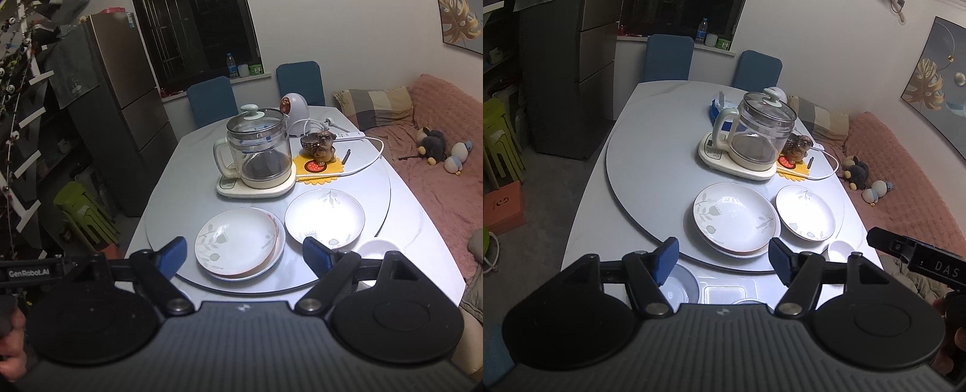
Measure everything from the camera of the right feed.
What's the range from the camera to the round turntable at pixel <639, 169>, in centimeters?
Depth: 57.9 centimeters.
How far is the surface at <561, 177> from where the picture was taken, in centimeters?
Roughly 138.4 centimeters.
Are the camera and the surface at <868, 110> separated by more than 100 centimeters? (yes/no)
yes
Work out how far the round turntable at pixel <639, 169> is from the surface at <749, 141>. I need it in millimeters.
Around 298 millimeters, point to point.
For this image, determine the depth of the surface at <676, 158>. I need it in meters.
Roughly 0.647 meters from the viewpoint.
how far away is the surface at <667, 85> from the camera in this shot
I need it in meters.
Maybe 1.059 meters.
